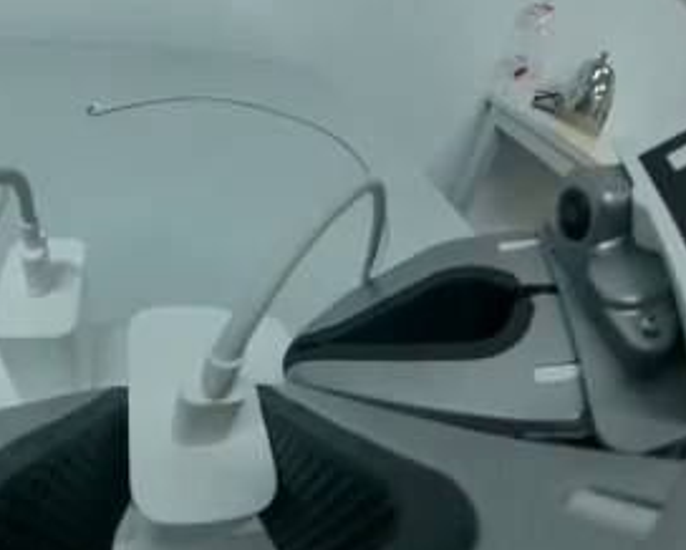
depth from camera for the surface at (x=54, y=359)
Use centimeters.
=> It's roughly 9.3 centimeters from the lens.
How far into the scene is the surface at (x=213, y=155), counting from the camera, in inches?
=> Approximately 14.6 inches.
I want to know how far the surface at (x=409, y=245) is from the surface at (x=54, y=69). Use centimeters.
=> ~62.5 centimeters
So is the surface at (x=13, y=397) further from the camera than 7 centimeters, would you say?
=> yes
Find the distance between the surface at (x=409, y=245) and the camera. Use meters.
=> Depth: 0.350 meters.
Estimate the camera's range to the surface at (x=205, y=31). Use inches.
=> 31.7 inches from the camera.
